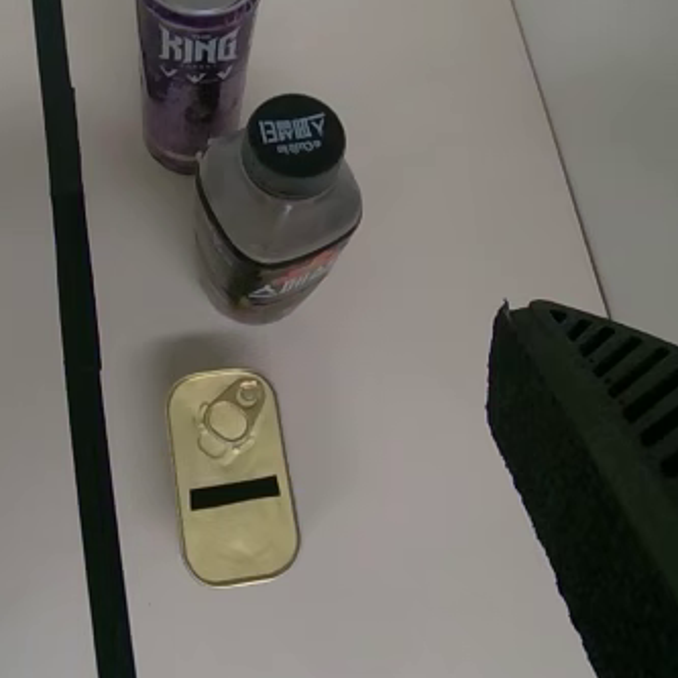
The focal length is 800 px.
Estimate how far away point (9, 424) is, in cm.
42.2
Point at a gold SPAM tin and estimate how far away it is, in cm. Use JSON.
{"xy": [235, 479], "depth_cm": 38.3}
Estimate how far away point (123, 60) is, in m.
0.50
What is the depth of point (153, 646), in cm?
39.5
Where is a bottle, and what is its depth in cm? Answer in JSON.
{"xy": [277, 214], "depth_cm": 33.1}
